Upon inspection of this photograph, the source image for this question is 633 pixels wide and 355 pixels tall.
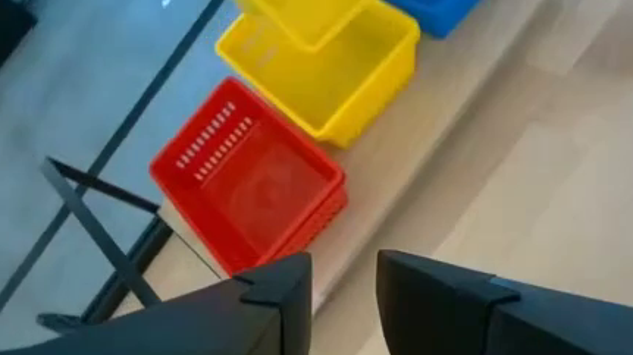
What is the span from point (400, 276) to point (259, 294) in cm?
3.1

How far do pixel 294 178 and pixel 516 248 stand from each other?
193mm

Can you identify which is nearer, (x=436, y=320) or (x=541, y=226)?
(x=436, y=320)

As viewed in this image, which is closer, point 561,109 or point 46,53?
point 561,109

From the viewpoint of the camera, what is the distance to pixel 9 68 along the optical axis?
2453 mm

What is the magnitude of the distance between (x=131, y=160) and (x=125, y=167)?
0.125ft

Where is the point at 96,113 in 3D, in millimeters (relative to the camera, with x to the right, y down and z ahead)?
(-961, -278, 2031)

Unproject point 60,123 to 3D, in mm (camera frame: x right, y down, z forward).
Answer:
(-1163, -244, 2109)

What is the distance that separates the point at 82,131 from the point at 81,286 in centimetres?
69.9

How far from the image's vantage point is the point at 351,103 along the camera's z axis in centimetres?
36.7

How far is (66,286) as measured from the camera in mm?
1749

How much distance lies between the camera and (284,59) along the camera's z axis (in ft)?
1.47

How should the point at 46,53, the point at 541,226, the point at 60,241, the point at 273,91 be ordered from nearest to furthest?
the point at 541,226, the point at 273,91, the point at 60,241, the point at 46,53

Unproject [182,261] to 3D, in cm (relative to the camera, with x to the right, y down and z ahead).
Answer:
(-14.6, 9.2, 51.0)

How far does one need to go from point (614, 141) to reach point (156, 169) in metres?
0.38

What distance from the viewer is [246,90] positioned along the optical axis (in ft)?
1.34

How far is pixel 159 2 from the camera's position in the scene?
6.987ft

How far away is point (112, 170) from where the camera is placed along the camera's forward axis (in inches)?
73.33

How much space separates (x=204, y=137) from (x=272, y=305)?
383 mm

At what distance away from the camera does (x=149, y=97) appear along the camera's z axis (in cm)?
193.4

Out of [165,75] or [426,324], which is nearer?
[426,324]

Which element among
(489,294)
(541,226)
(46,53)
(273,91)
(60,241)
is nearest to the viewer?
(489,294)

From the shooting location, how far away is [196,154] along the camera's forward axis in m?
0.44
